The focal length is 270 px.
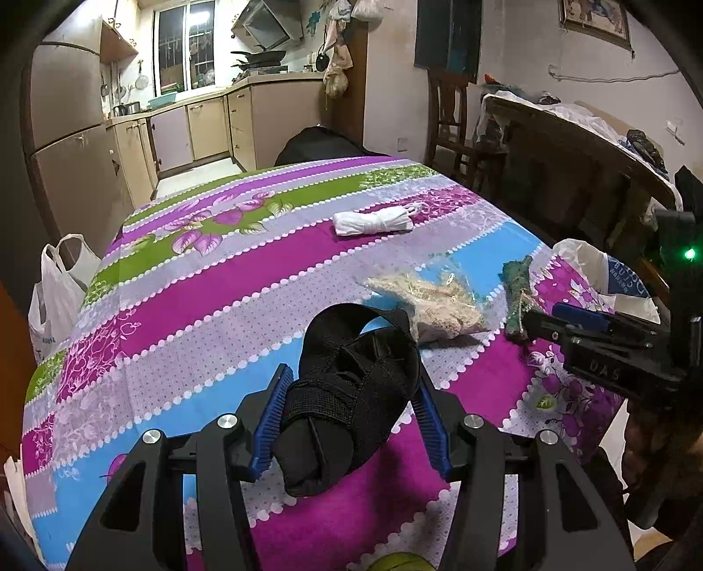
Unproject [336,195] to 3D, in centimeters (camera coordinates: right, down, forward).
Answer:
(-1.9, -14.2, 35.0)

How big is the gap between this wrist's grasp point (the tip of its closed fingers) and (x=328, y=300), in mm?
86

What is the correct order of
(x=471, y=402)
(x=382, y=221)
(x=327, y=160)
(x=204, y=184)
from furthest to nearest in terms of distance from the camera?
(x=327, y=160) > (x=204, y=184) > (x=382, y=221) > (x=471, y=402)

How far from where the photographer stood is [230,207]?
327mm

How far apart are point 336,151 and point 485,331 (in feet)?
4.236

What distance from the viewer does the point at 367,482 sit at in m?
0.117

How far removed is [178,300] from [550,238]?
4.682 ft

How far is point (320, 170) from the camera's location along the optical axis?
431mm

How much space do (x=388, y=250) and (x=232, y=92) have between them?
7.222 feet

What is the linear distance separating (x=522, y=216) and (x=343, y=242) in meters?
1.318

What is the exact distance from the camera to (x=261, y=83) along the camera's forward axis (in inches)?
42.70

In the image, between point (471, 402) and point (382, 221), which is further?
point (382, 221)

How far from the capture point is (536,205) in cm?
118.5

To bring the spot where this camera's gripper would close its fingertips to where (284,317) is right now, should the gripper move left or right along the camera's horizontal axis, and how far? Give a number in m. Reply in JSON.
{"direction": "left", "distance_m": 0.048}

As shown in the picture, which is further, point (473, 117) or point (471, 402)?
point (473, 117)

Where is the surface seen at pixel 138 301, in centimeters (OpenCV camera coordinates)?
(-20.1, 0.2, 19.8)

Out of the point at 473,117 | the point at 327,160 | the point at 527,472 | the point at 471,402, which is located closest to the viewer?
the point at 527,472

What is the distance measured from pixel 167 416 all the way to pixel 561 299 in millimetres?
359

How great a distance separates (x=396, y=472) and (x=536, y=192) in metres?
1.615

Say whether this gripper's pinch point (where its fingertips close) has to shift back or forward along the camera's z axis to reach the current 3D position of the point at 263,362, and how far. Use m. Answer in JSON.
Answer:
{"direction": "forward", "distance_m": 0.037}

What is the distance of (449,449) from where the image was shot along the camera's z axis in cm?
6.8

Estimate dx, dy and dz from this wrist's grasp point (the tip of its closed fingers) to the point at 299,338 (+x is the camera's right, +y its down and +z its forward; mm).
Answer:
(-35, -8, 51)

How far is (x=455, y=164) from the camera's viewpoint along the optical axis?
174.6 centimetres

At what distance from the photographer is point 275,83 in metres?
1.122

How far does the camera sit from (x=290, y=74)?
1.108 metres

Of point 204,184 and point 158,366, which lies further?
point 204,184

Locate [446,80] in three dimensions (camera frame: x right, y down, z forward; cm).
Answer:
(63.9, -145.5, 126.6)
